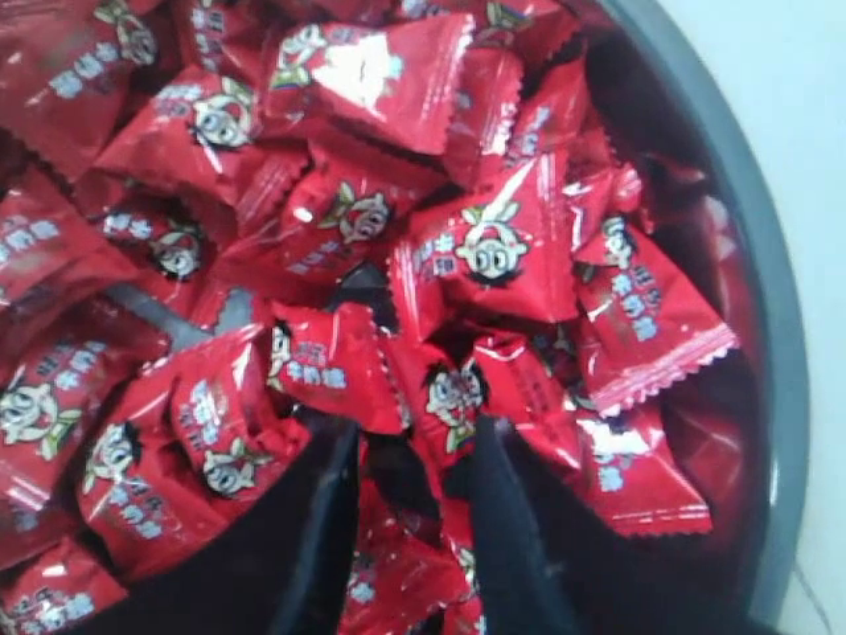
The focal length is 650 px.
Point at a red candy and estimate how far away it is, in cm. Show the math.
Position in the image: (651, 331)
Edges: (579, 362), (681, 274)
Size in the image = √((681 − 579)² + (362 − 274)²) = 135 px
Real size ≈ 2.7 cm
Distance from the camera = focal length × real size / size in the image = 650 × 2.7 / 135 = 13.0 cm
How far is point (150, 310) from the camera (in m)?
0.152
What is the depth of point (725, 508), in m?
0.128
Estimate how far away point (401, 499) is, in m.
0.150
